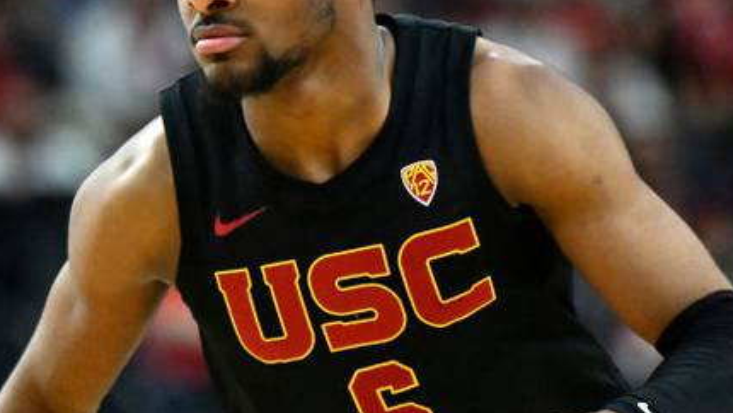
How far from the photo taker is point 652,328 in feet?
14.8

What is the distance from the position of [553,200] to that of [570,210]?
1.5 inches

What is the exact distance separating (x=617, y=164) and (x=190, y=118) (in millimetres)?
911

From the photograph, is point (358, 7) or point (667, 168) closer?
point (358, 7)

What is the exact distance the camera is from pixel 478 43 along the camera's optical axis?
4.68 meters

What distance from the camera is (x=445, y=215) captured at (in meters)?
4.53

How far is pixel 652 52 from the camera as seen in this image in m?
11.6

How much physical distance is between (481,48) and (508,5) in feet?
23.7

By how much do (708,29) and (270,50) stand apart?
25.3 feet

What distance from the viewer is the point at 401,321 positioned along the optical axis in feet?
15.0

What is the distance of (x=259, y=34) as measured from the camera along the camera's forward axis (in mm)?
4404

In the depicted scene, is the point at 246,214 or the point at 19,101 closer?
the point at 246,214

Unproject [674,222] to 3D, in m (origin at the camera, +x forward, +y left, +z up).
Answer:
(4.52, -0.61, -0.03)

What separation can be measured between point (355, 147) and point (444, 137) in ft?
0.61

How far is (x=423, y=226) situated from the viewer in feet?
14.9

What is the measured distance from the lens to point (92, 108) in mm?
11028

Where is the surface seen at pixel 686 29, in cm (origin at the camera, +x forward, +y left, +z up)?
(1178, -165, 91)

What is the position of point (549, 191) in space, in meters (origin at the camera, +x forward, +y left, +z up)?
(4.47, -0.36, 0.03)

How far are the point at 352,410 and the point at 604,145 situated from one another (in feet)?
2.43

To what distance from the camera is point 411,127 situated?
15.1ft

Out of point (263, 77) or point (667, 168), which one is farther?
point (667, 168)
